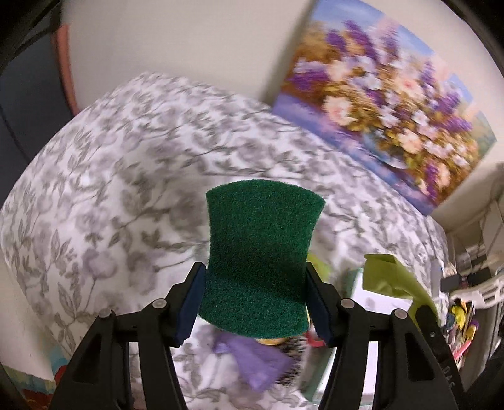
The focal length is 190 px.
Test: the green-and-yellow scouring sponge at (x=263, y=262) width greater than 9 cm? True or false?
false

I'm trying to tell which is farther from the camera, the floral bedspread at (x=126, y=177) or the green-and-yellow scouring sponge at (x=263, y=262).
floral bedspread

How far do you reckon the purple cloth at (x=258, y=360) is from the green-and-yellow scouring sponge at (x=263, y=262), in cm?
14.9

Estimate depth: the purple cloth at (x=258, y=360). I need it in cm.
17.3

